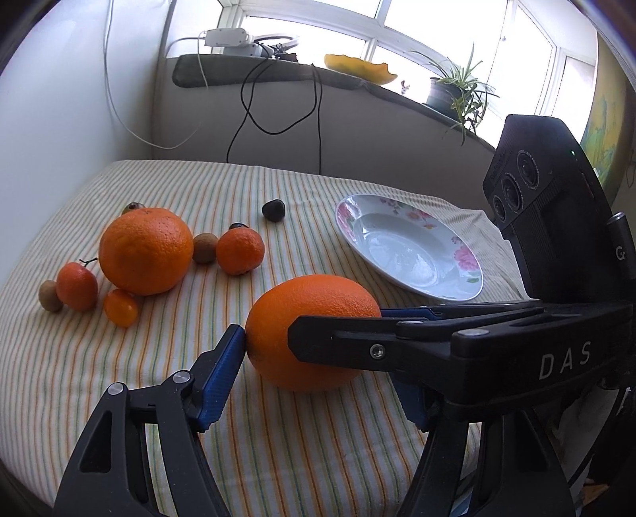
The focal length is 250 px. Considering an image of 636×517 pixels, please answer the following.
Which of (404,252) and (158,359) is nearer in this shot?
(158,359)

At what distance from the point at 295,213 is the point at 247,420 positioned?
8.89 inches

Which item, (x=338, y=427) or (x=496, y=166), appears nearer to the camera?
(x=496, y=166)

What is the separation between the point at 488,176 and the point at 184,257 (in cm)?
19.7

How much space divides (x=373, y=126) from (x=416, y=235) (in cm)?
37.6

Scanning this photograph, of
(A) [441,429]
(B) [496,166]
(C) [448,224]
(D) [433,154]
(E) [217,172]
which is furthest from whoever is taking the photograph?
(D) [433,154]

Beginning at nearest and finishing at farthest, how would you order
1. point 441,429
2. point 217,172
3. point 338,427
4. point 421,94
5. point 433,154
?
point 441,429 → point 338,427 → point 217,172 → point 433,154 → point 421,94

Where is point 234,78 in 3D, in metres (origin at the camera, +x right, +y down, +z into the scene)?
(-0.166, -0.392, 0.387)

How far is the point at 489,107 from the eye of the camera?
115.8 cm

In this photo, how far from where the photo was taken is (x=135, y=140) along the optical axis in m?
0.36

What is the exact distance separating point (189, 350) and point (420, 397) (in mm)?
132

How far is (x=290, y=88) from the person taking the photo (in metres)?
0.42

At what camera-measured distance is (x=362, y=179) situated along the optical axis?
0.62m

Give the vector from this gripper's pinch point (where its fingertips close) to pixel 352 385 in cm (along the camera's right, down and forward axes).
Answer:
(2.6, 4.4, 1.1)

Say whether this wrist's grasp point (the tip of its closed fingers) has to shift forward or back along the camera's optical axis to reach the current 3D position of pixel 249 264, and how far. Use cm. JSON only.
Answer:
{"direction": "forward", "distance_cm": 5.1}

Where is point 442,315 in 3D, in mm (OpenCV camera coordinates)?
(71, 28, 118)

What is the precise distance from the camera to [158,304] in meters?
0.15

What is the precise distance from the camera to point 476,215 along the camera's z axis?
45.4 centimetres

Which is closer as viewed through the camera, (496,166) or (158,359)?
(496,166)

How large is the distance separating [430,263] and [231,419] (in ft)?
0.83

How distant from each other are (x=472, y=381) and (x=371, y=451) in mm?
111

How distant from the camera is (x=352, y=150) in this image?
0.56 m

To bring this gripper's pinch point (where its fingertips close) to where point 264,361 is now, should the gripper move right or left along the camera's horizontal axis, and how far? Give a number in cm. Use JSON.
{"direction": "left", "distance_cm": 2.2}

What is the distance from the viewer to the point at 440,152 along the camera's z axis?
1.895 ft

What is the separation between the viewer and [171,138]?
1.459ft

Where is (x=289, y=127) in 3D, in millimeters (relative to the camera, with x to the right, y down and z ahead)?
(-53, -298, 475)

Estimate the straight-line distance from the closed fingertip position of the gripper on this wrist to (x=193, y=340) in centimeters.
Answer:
7.9
